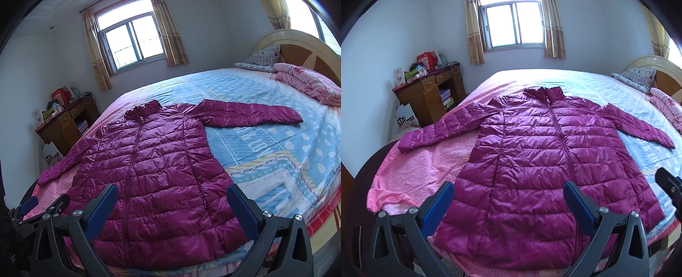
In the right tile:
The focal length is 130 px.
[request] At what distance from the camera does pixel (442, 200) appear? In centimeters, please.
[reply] approximately 8.2 cm
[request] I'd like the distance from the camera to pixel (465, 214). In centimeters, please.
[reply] approximately 17.8 cm
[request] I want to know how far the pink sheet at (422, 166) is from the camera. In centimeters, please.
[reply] approximately 26.6 cm
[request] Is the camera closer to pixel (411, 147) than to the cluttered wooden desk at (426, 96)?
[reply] yes
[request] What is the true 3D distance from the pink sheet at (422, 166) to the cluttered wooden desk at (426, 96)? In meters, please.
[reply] approximately 1.550 m
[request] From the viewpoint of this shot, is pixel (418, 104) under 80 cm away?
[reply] no
